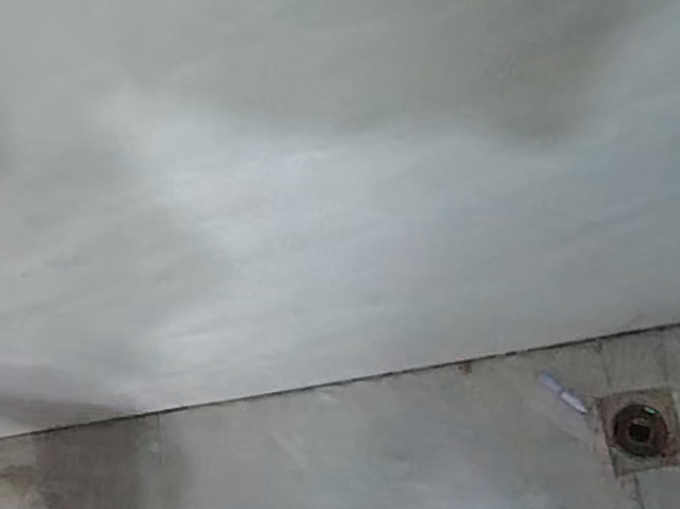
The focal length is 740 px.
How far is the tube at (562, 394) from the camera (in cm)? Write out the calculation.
Edges: (538, 375), (588, 411)
Actual size ≈ 8.1 cm
Size in the image = √((588 - 538)² + (411 - 375)²) = 62 px
Depth = focal length · actual size / size in the image = 740 · 8.1 / 62 = 96.7 cm
